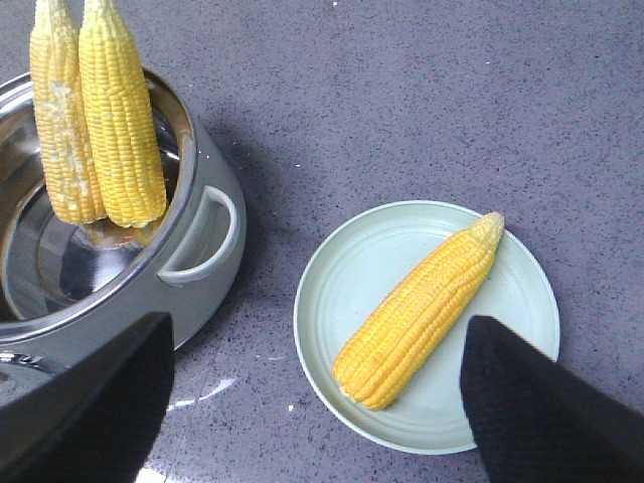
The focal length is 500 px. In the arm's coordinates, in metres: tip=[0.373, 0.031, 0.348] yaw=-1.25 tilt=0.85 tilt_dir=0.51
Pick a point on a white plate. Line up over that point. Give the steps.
White plate: at (369, 254)
Spot straight below the gripper: (391, 433)
Error right in the picture ≈ -0.011 m
Error up in the picture ≈ 0.142 m
Picture right, in the arm's axes = (cos(yaw), sin(yaw)) = (cos(-1.25), sin(-1.25)) = (0.315, -0.949)
Picture up, in the arm's axes = (-sin(yaw), cos(yaw)) = (0.949, 0.315)
Move = error right · picture right + error up · picture up = -0.011 · (0.315, -0.949) + 0.142 · (0.949, 0.315) = (0.131, 0.055) m
New position = tip + move = (0.373, 0.031) + (0.131, 0.055) = (0.504, 0.086) m
Distance to move = √(0.131² + 0.055²) = 0.142 m
Lined up already (within 0.02 m)? 0.142 ≥ 0.02, so no
